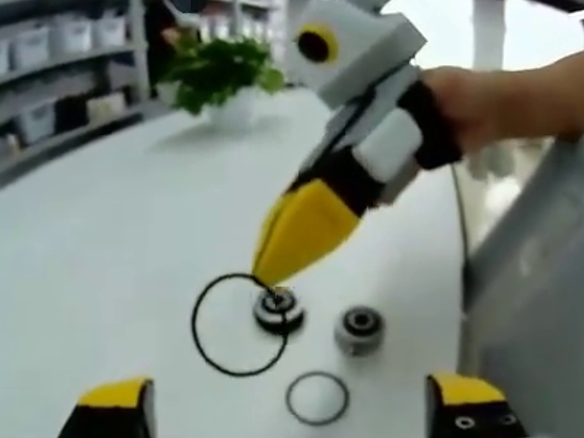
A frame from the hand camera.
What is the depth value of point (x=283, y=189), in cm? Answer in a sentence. The estimated depth of point (x=283, y=189) from the camera is 49.3 centimetres.
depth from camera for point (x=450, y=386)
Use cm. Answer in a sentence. Point (x=450, y=386) appears at a camera distance of 8.8 centimetres.
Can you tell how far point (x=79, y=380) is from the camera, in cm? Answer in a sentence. The z-distance from the camera to point (x=79, y=380) is 19.1 centimetres.
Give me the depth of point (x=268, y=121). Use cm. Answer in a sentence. Measured from the camera, point (x=268, y=121) is 96.2 centimetres away.
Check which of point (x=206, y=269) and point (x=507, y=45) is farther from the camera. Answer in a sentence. Of point (x=206, y=269) and point (x=507, y=45), the one sitting further away is point (x=507, y=45).
